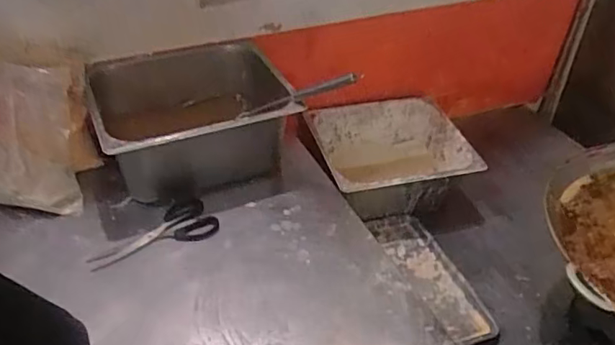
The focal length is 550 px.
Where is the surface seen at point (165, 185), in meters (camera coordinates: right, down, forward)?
(-0.247, 0.023, 0.954)

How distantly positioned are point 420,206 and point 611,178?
37.0 cm

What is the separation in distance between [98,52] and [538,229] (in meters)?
0.955

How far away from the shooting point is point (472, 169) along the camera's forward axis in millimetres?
1122

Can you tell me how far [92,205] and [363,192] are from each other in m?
0.496

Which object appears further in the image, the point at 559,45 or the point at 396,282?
the point at 559,45

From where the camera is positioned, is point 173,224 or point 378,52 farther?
point 378,52

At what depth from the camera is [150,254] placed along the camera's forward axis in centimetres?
82.5

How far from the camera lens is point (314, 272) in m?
0.821

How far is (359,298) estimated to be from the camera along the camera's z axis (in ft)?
2.575

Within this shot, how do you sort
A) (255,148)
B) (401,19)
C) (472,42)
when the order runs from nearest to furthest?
(255,148), (401,19), (472,42)

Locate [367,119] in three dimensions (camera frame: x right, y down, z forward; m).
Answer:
(0.139, -0.123, 1.266)

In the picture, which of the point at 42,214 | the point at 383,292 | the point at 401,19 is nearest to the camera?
the point at 383,292

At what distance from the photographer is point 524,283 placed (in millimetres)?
1080

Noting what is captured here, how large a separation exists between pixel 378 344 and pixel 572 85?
1083 mm

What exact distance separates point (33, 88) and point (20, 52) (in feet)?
0.310

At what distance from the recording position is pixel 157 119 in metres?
1.039

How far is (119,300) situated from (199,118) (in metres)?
0.381

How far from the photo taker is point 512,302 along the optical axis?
1052 millimetres

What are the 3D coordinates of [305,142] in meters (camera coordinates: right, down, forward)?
(-0.004, -0.064, 1.172)

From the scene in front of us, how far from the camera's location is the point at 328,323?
75.1 centimetres

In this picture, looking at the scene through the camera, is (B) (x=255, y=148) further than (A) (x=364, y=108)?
No

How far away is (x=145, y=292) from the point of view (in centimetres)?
78.5
